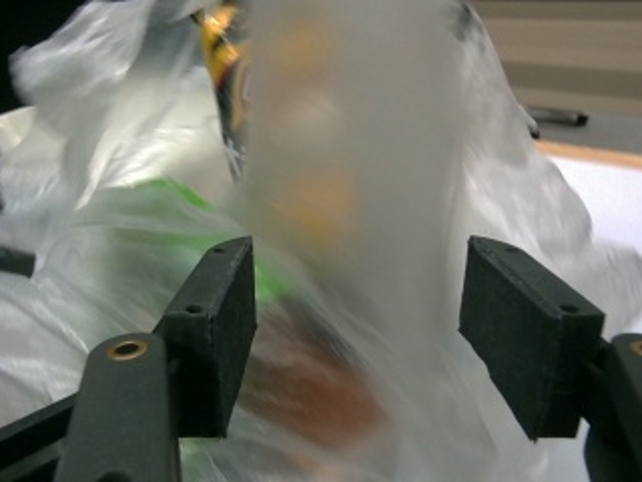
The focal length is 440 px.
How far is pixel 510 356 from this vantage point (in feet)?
0.271

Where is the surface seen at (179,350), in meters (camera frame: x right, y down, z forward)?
(-0.022, 0.017, 0.069)

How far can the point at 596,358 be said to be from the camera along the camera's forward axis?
0.068 metres

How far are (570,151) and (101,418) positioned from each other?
1.960 ft

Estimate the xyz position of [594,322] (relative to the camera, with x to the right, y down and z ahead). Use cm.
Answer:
(4.2, 1.3, 6.7)

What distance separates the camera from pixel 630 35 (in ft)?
3.895

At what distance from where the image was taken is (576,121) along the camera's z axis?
2.024 meters

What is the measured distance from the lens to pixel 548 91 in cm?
138.3

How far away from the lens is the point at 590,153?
0.526 metres

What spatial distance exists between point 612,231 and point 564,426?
0.357 m

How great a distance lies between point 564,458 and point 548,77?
1.431m

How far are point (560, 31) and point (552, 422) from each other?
151.5 centimetres

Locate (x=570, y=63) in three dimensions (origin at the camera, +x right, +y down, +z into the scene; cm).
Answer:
(75.5, -53.7, 130.6)

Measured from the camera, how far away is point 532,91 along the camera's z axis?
4.623 ft

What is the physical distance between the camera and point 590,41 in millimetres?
1246

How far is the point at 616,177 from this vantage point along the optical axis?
1.433ft

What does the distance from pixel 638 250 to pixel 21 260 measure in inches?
16.80

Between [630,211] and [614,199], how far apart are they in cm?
2.2
